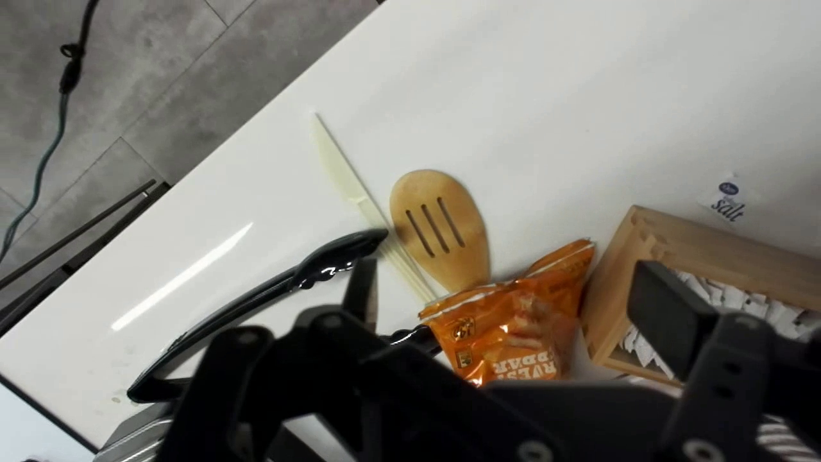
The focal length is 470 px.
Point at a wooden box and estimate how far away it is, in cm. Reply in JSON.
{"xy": [696, 249], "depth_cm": 27.4}
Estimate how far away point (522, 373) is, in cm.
30.1
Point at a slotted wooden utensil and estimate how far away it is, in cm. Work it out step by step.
Pixel: (434, 212)
Opposite edges: (400, 240), (481, 219)
Size in the image = √((481 - 400)² + (240 - 219)²) = 84 px
Real size ≈ 6.0 cm
Depth = focal length × real size / size in the image = 470 × 6.0 / 84 = 33.6 cm
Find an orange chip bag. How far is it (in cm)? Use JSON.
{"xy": [503, 325], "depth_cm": 28.8}
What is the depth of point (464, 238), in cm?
32.8
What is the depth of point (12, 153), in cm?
134.6
